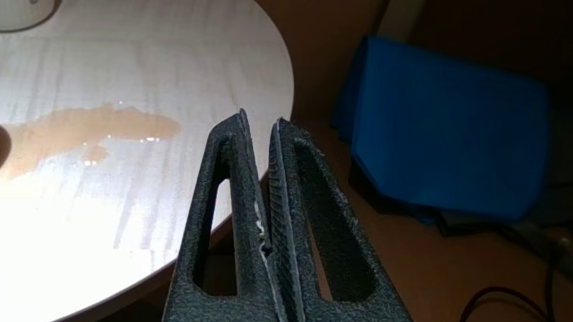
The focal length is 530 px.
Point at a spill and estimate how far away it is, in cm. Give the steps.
Location: (72, 130)
Edge pixels: (11, 147), (178, 122)
Size in the image = sqrt((178 - 11)^2 + (147 - 122)^2) = 169 px
Real size: about 13.4 cm
Depth = focal length * real size / size in the image = 530 * 13.4 / 169 = 42.0 cm
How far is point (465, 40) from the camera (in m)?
0.807
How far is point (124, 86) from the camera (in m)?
0.484
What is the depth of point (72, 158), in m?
0.415
